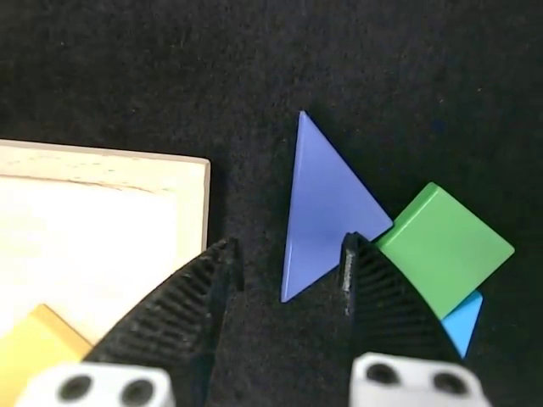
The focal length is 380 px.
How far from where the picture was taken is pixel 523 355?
14.9 centimetres

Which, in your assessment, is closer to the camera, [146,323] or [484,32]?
[146,323]

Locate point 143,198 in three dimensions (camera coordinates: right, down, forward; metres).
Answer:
(-0.048, -0.002, 0.133)

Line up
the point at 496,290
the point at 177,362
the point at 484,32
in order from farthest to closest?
the point at 496,290 → the point at 484,32 → the point at 177,362

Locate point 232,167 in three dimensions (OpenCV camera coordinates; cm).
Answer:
(-1.7, -1.3, 13.1)

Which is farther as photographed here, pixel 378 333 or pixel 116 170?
pixel 116 170

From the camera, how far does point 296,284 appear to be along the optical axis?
133 mm

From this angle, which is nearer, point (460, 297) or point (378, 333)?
point (378, 333)

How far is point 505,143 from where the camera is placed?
0.13m

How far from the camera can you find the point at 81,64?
4.88 inches

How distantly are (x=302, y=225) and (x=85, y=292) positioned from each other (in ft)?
0.28

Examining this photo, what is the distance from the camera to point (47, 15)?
0.394 feet

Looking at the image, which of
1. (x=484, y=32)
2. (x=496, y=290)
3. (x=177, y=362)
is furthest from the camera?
(x=496, y=290)

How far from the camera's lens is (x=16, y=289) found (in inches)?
5.71

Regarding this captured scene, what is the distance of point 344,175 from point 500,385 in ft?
0.36

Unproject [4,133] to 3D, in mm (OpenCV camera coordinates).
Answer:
(-95, -24, 132)

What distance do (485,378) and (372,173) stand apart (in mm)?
97

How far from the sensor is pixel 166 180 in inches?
5.12

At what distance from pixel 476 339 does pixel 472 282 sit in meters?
0.03

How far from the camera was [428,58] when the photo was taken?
0.12m

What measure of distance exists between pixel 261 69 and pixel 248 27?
0.042 feet

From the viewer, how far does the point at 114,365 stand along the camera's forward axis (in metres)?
0.08

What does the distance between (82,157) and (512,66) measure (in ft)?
0.46
